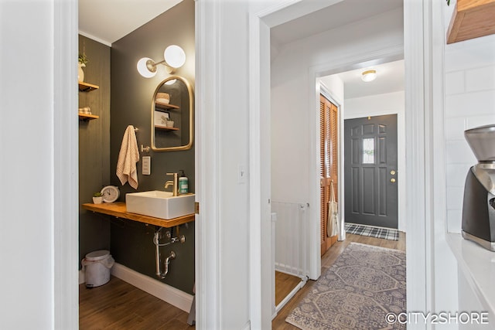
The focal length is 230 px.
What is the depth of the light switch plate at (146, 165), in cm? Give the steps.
Edge pixels: (146, 155), (146, 175)
Actual size: about 18.7 cm
Size in the image = 175 - 155 = 20 px
Distance from the camera = focal length * actual size / size in the image = 230 * 18.7 / 20 = 215.1 cm
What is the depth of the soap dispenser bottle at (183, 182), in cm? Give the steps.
Edge pixels: (182, 170), (182, 194)
Actual size: about 20.1 cm
Size in the image = 194 - 170 = 24 px
Distance from the camera = focal length * actual size / size in the image = 230 * 20.1 / 24 = 192.6 cm
